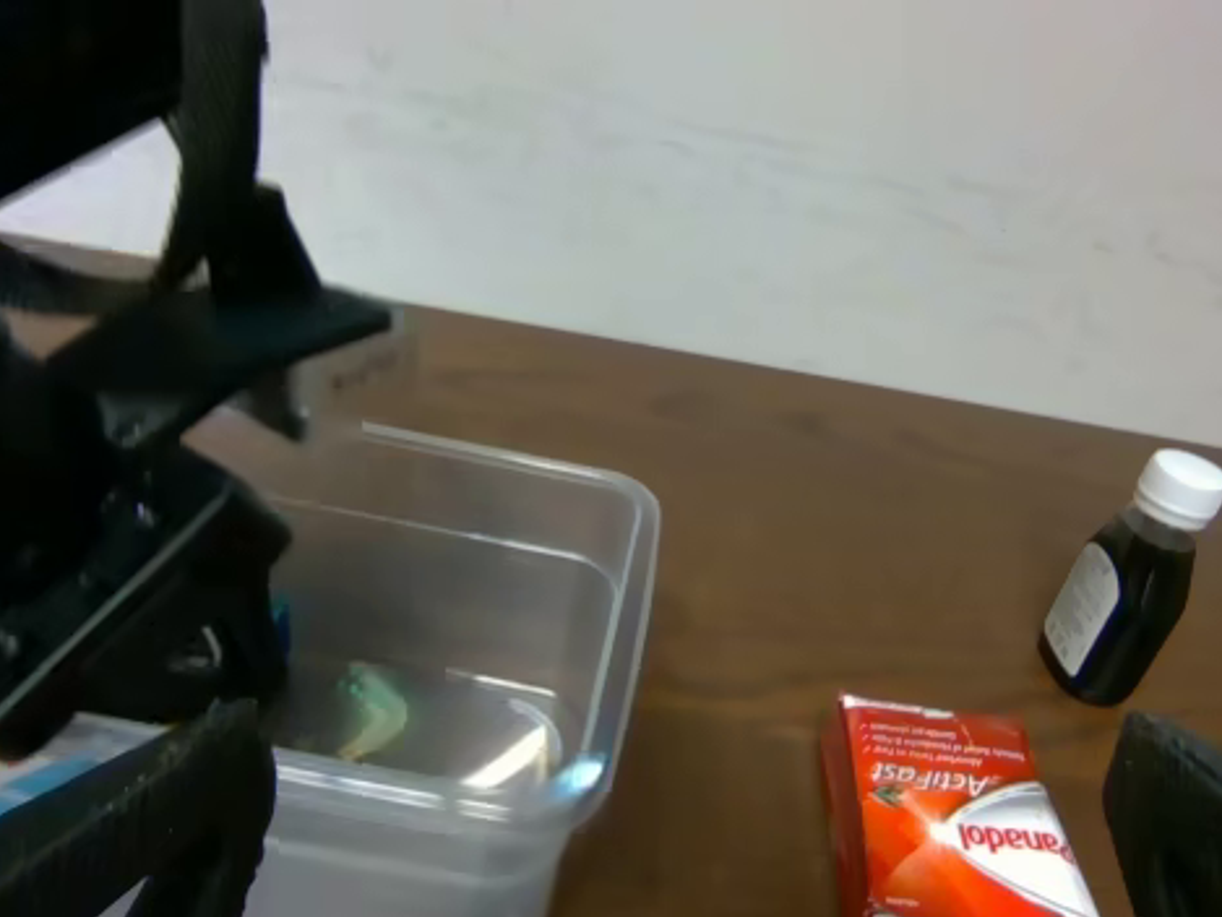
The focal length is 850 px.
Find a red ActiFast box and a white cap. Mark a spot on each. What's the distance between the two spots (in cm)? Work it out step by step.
Red ActiFast box: pixel (952, 855), depth ≈ 24.7 cm
White cap: pixel (1184, 483), depth ≈ 32.6 cm
Difference across the image ≈ 15.8 cm
Depth difference = 32.6 − 24.7 = 7.9 cm
Distance = √(difference across the image² + depth difference²) = √(15.8² + 7.9²) = 17.7 cm
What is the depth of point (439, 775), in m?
0.28
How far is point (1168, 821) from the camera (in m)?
0.08
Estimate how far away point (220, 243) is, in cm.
19.8
